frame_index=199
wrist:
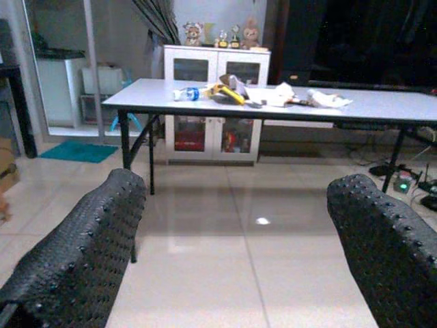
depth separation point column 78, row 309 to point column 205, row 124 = 193.7 centimeters
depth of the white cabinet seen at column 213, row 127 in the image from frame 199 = 201.1 centimeters
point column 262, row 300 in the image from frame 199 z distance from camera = 107.4 centimeters
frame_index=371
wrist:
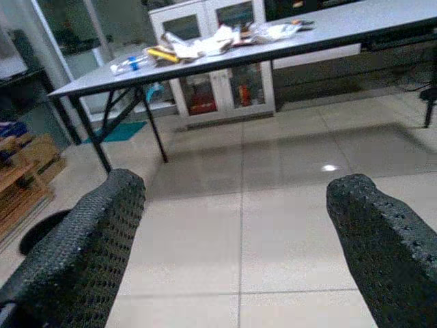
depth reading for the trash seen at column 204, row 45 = 95.8 centimeters
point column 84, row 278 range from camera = 6.1 centimeters
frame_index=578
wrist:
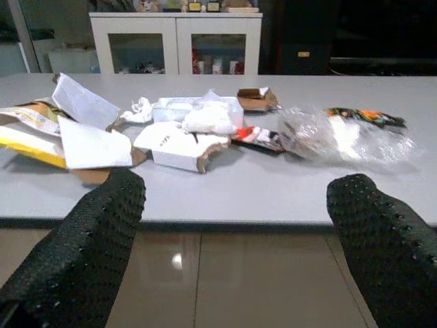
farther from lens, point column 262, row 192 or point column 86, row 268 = point column 262, row 192
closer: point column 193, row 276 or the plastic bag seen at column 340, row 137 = the plastic bag seen at column 340, row 137
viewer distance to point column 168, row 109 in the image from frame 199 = 93.1 centimeters
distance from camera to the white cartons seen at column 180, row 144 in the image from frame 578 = 35.4 centimeters
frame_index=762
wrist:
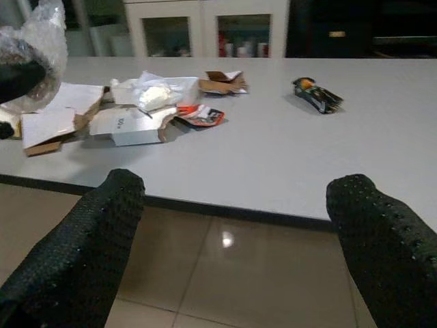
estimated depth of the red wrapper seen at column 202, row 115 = 46.1 centimeters
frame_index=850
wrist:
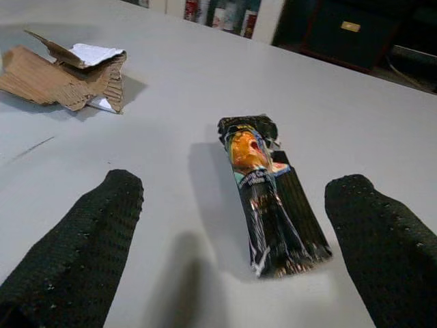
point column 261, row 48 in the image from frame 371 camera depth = 88.7 centimeters
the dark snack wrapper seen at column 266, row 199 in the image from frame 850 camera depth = 14.6 centimeters
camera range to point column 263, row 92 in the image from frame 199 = 106.9 centimeters
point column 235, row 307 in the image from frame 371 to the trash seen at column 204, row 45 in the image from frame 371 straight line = 89.2 centimeters
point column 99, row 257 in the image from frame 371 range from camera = 6.7 centimeters
